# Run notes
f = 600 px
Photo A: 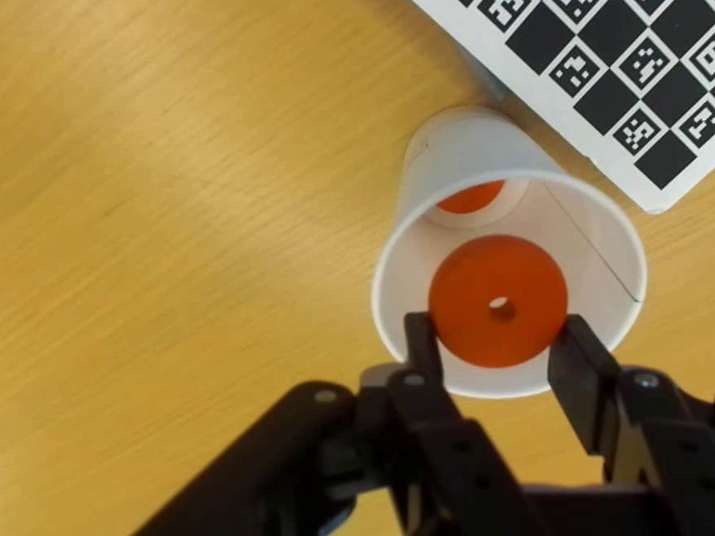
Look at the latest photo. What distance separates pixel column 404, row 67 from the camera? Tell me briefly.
Approximately 259mm.
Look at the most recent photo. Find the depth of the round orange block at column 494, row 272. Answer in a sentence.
The depth is 161mm.
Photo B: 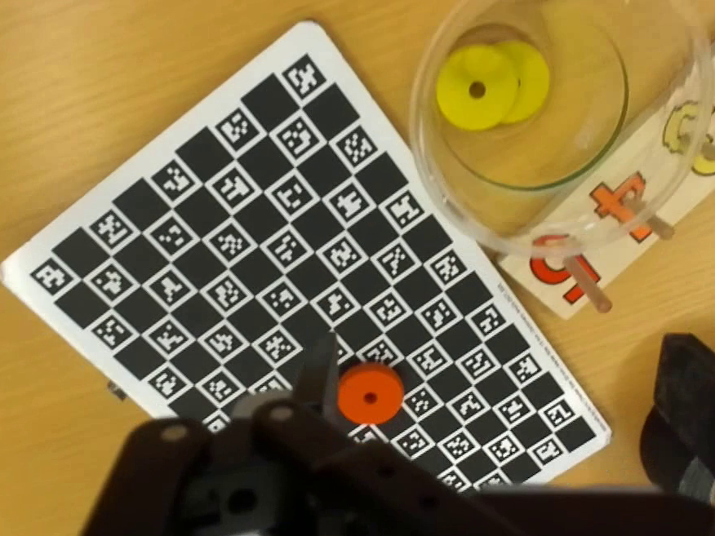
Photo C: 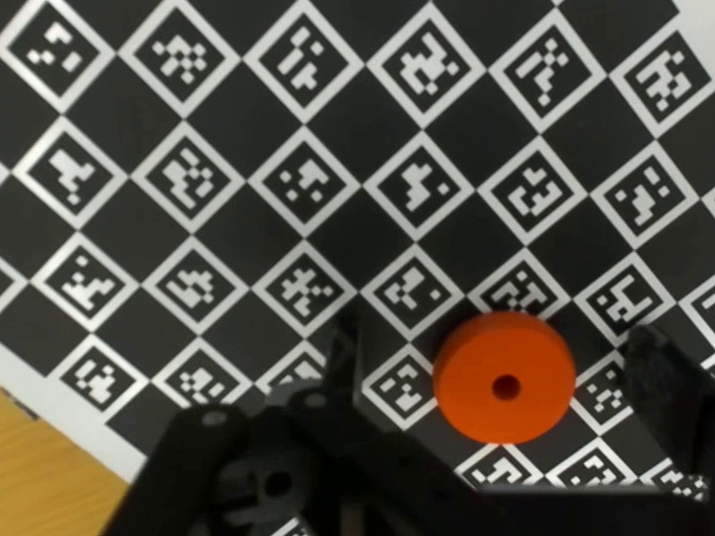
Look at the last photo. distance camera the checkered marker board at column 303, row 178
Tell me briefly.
Roughly 147mm from the viewpoint.
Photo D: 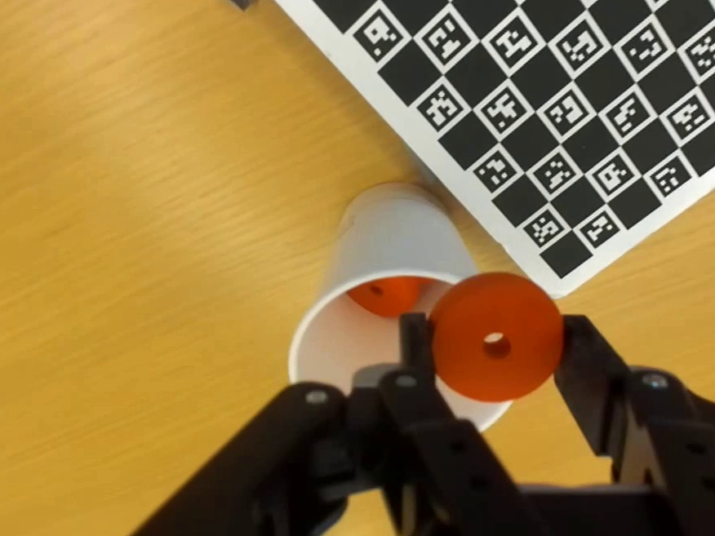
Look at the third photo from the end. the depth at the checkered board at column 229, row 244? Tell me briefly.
303mm or so.
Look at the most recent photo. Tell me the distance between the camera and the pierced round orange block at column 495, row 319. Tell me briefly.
About 155mm.
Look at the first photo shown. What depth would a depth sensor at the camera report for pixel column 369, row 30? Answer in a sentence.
I'd estimate 251mm.
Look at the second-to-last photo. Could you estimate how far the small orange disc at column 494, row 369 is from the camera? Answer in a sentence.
I'd say 150mm.
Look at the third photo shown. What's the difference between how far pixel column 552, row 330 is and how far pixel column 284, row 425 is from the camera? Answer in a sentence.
Depth difference is 33mm.
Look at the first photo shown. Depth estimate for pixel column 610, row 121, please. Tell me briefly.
Somewhere near 248mm.
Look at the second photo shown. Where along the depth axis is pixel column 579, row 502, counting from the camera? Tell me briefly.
Depth: 92mm.
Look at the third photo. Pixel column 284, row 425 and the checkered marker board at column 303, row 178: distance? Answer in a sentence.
The distance is about 60mm.
